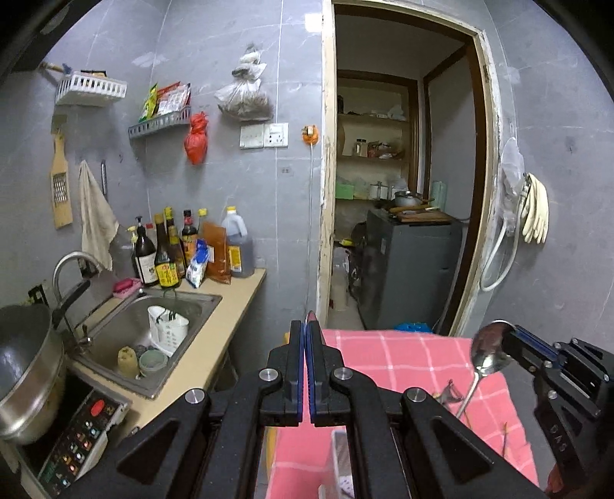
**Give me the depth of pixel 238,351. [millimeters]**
~1105 millimeters

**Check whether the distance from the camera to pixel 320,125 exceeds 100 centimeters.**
No

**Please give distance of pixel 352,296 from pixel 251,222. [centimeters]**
~141.0 centimeters

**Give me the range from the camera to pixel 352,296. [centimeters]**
~204.5 centimeters

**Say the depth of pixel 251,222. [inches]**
~33.8 inches

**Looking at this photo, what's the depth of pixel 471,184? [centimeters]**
~106.2 centimeters

